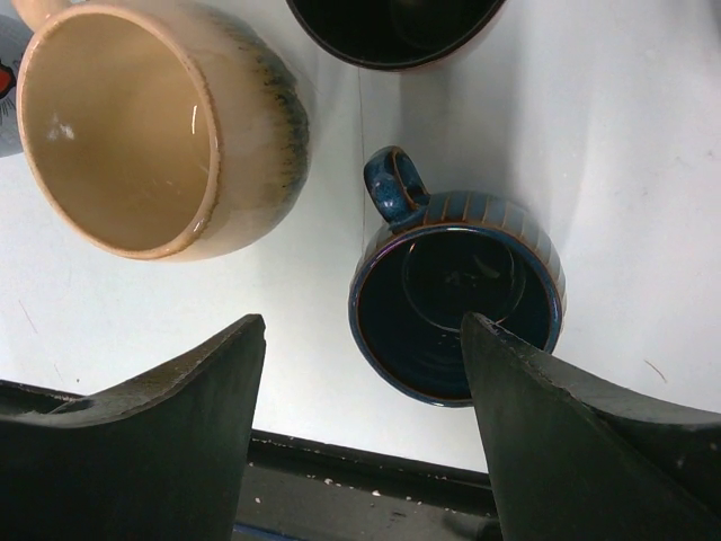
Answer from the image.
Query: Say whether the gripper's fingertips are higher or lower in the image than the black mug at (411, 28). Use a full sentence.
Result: In the image, the gripper's fingertips appear lower than the black mug at (411, 28).
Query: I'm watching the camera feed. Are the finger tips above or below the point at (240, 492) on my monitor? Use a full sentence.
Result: The finger tips appear above the point at (240, 492) in the photo.
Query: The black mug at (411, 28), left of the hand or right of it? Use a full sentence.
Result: Compared with the jaws, the black mug at (411, 28) is off to the right.
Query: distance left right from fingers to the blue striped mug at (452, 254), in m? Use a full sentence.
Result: To be in line with the blue striped mug at (452, 254), the fingertips should slide 0.042 m right.
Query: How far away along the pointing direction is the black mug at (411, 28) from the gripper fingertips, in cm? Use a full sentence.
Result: In the gripper's forward direction, the gap from the tips to the black mug at (411, 28) measures 11.6 cm.
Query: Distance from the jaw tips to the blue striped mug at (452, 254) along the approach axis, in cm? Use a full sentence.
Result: The gripper's remaining advance to be level with the blue striped mug at (452, 254) is 5.8 cm.
